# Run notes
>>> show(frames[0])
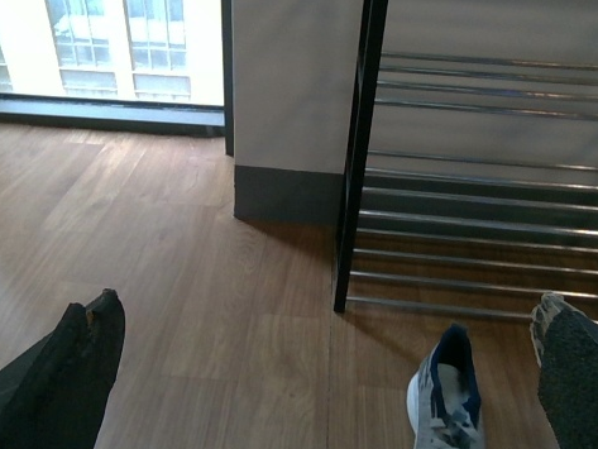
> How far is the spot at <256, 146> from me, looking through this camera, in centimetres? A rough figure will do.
87 centimeters.
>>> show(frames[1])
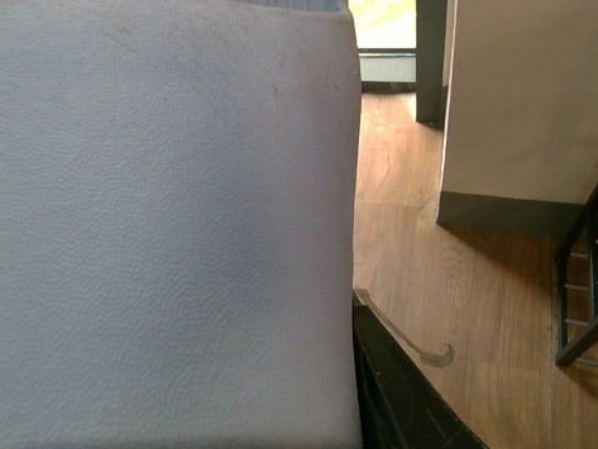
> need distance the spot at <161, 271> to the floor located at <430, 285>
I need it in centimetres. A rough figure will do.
75 centimeters.
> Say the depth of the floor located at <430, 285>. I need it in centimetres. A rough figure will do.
78 centimeters.
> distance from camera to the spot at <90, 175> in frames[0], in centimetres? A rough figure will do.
111 centimeters.
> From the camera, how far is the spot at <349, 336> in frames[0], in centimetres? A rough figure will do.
76 centimeters.
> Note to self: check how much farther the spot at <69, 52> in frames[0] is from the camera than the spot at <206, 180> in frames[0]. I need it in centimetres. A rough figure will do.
26 centimeters.
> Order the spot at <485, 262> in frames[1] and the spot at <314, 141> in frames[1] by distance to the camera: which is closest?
The spot at <314, 141> in frames[1].
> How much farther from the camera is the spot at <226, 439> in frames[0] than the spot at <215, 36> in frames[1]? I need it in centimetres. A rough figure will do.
55 centimeters.
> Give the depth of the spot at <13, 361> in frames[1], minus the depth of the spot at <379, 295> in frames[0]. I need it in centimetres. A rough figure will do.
-77 centimeters.
